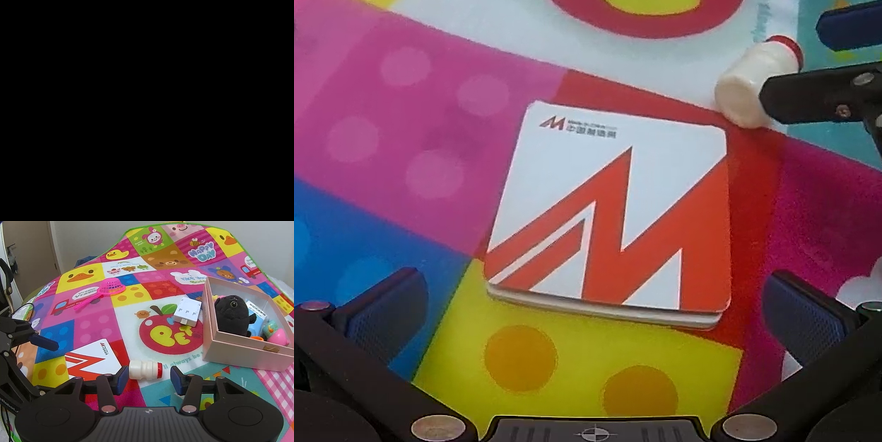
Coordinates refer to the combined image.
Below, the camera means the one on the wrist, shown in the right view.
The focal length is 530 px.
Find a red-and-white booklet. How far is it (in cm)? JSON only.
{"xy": [616, 220], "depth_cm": 18.2}
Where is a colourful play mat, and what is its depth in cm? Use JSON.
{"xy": [394, 103], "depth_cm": 21.7}
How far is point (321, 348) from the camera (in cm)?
7.7
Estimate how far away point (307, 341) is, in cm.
7.9
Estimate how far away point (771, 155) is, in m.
0.214
